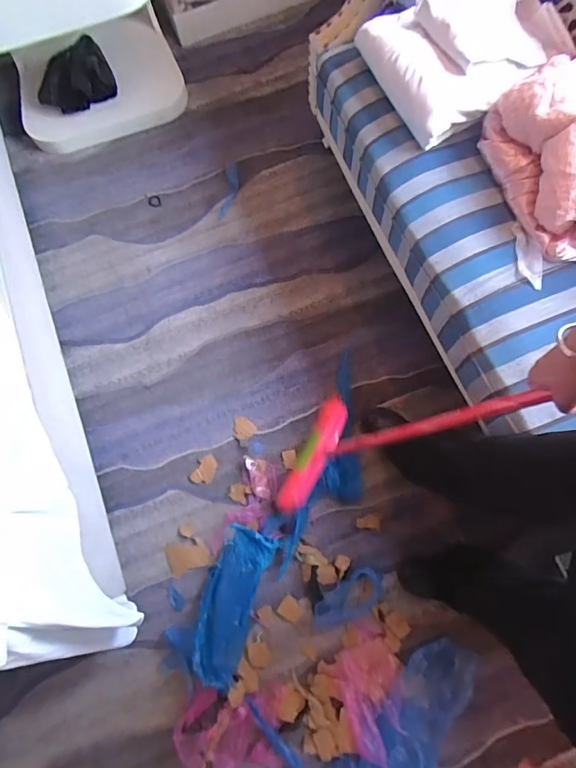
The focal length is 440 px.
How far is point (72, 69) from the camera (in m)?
1.38
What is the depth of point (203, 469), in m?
1.24
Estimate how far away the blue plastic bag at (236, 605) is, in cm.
110.8
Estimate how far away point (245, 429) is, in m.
1.27
